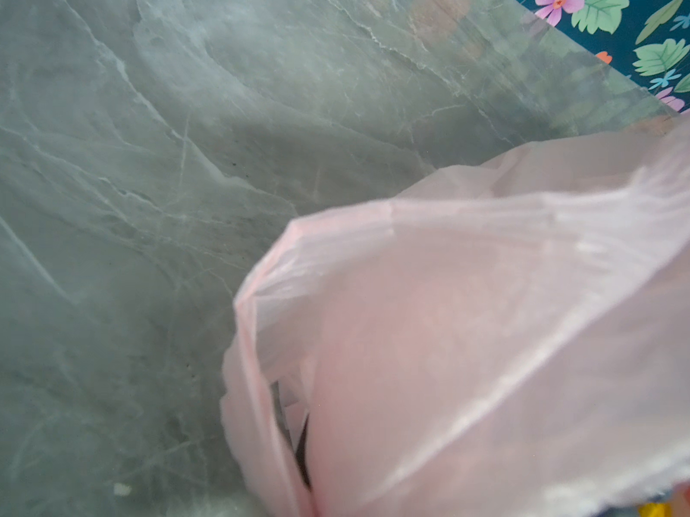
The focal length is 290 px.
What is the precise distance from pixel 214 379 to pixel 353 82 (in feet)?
0.605

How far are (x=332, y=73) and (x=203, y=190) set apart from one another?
11.4 centimetres

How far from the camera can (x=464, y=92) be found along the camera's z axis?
0.247 metres

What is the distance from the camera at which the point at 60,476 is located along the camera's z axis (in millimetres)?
91

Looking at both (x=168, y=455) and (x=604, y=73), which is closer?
(x=168, y=455)

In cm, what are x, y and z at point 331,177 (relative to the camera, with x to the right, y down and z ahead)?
(-0.9, -4.4, 16.8)

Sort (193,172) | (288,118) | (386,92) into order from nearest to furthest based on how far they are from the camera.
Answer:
(193,172)
(288,118)
(386,92)

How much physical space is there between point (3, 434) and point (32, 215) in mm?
72

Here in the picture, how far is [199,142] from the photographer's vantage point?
0.139 metres

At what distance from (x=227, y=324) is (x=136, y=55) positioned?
130mm

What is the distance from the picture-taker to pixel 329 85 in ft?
0.603

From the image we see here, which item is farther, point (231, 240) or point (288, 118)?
point (288, 118)

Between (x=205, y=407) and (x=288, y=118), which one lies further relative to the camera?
(x=288, y=118)

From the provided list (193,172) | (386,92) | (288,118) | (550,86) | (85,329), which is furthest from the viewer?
(550,86)

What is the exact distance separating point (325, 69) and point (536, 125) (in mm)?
217

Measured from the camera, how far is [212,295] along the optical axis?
0.411 feet

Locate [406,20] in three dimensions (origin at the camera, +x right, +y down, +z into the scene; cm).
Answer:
(4.9, -17.9, 23.6)

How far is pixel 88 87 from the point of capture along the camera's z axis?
122mm

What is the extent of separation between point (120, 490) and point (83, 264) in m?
0.079

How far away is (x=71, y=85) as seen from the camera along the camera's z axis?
11.9cm

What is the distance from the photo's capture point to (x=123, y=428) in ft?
0.333

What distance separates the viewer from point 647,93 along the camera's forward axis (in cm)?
45.0

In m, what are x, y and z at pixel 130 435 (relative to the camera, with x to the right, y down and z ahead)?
(-0.080, 0.062, 0.102)
